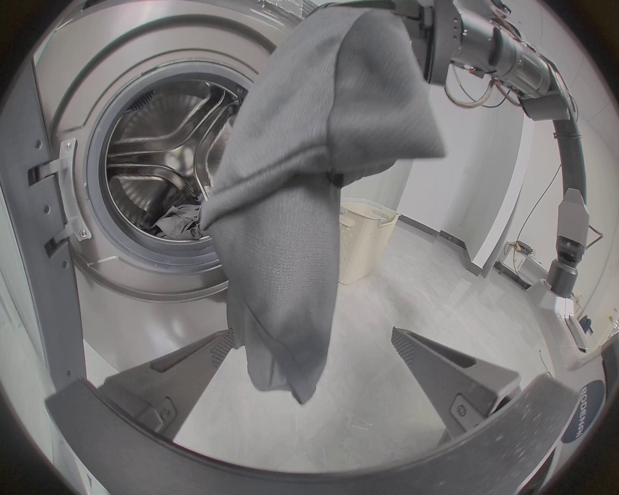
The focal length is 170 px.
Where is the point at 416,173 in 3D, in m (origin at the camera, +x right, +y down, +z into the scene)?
(1.486, -1.021, 1.971)

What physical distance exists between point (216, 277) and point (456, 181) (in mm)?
2662

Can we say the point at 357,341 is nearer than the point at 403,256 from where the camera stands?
Yes

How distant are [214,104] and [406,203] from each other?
2.545 meters

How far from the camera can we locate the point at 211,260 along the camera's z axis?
0.950ft

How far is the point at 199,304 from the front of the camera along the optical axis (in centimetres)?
29.7

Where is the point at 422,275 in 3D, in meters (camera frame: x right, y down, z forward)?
(0.804, 0.202, 1.048)

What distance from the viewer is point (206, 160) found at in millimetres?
417

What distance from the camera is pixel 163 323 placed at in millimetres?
247

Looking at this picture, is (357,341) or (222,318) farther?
(357,341)

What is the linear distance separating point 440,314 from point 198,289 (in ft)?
3.476

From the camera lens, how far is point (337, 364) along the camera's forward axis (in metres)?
0.454

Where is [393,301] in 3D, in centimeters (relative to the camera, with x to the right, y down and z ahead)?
(41.9, 27.5, 76.0)

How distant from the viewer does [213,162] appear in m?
0.444

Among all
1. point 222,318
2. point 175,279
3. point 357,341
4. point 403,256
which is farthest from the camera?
point 403,256

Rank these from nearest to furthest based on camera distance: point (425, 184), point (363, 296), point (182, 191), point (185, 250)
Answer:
1. point (185, 250)
2. point (182, 191)
3. point (363, 296)
4. point (425, 184)

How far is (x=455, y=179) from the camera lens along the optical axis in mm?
1652

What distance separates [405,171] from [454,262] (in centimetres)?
130.5

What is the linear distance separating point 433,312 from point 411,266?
1.529ft

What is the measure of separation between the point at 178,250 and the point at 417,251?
5.659 feet

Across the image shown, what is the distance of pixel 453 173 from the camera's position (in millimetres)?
1645

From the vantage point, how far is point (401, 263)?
113.4cm
